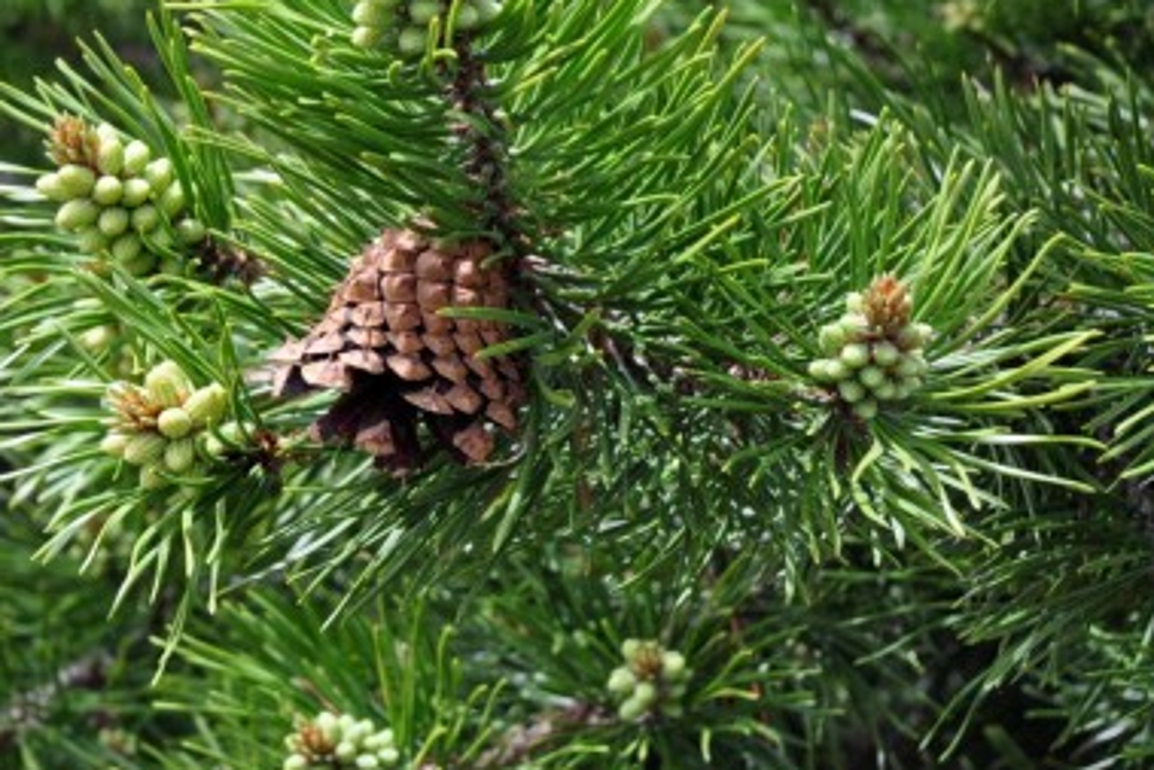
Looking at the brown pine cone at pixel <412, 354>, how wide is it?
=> 0.037 meters
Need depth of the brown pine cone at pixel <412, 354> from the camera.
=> 0.545 meters
